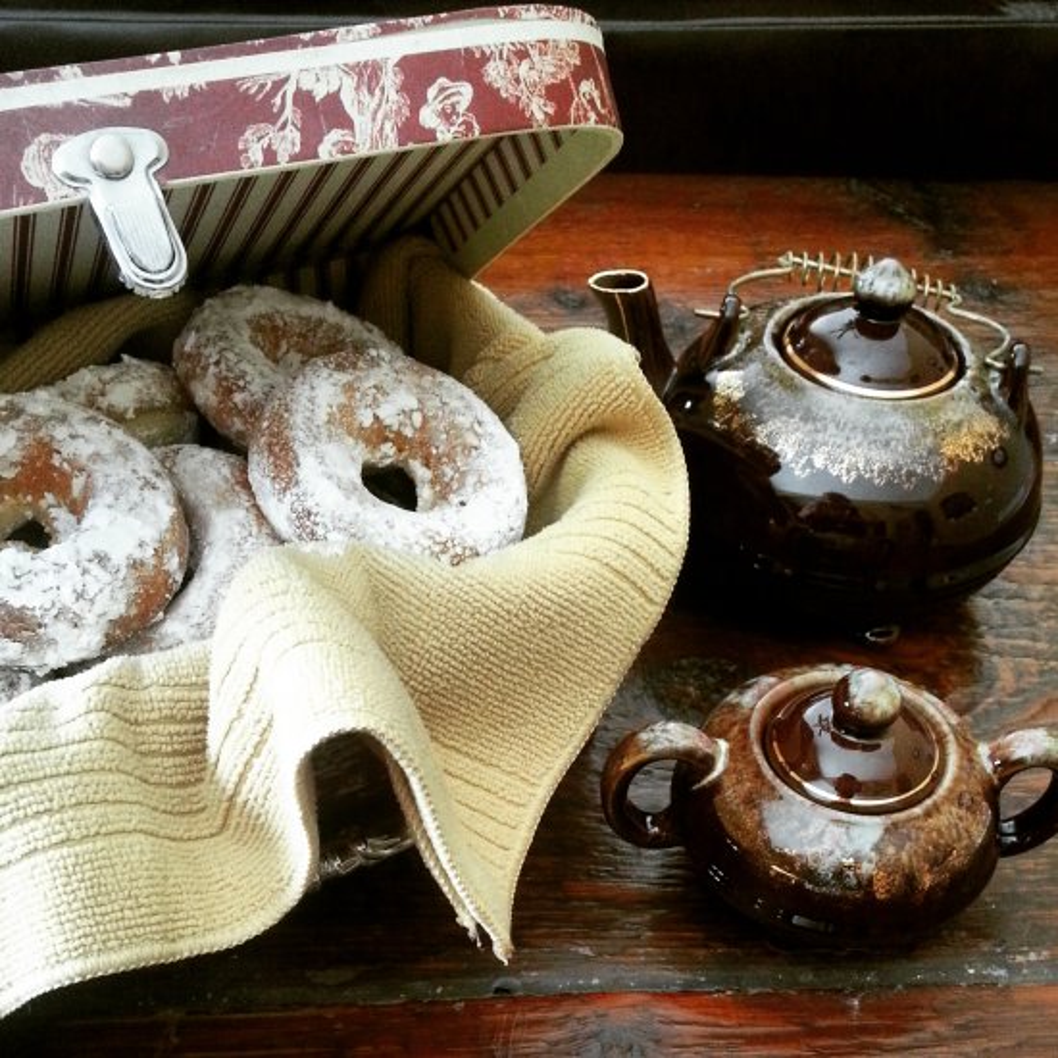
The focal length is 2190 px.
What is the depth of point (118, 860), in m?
0.63
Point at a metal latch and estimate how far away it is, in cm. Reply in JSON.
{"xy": [127, 204], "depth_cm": 66.1}
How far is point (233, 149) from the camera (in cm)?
67.2
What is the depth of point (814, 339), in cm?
77.4
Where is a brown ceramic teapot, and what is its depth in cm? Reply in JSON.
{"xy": [843, 439], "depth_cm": 75.6}
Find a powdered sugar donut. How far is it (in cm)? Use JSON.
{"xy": [391, 445], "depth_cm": 75.2}
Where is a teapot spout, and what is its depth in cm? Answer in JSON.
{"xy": [635, 320], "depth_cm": 82.0}
